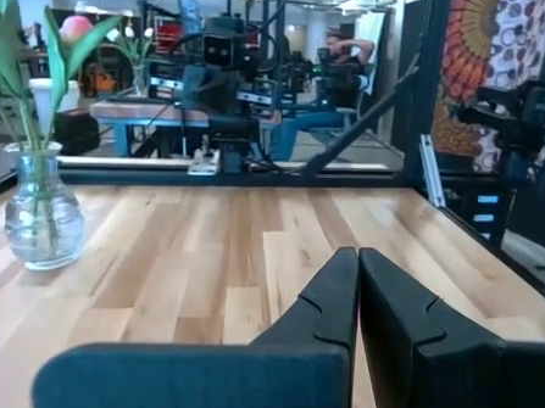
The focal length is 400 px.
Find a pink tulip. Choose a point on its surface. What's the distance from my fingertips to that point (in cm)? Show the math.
Where the fingertips would meet: pixel (361, 269), depth ~ 11.0 cm
Pink tulip: pixel (76, 26), depth ~ 44.0 cm
Ahead = object depth - fingertip depth = 44.0 - 11.0 = 33.0 cm
Right of the fingertips ~ -28.9 cm
Down from the fingertips ~ -21.5 cm
Distance = sqrt(ahead**2 + right**2 + down**2) = sqrt(33.0**2 + (-28.9)**2 + (-21.5)**2) = 48.9 cm
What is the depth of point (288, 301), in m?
0.416
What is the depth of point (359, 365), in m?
0.334
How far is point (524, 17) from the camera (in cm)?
257.8
